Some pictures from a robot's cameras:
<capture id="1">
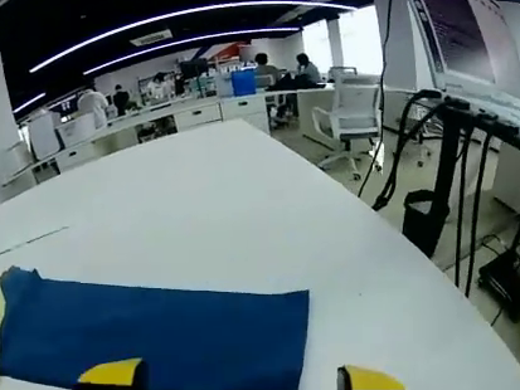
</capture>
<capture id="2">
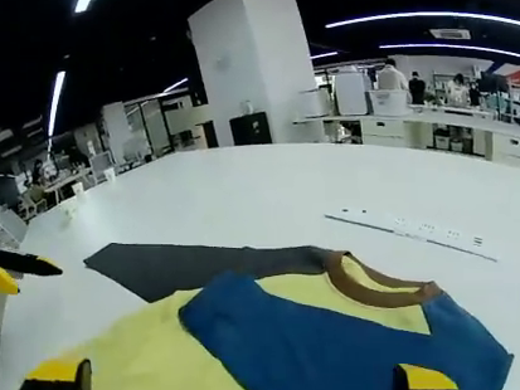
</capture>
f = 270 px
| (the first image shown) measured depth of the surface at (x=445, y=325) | 6.0 inches |
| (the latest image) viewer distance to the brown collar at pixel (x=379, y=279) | 9.8 inches |
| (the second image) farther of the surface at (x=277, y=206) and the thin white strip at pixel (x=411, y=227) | the surface at (x=277, y=206) |
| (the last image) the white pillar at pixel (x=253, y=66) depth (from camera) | 103.3 inches |
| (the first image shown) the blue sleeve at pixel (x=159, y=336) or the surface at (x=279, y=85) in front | the blue sleeve at pixel (x=159, y=336) |
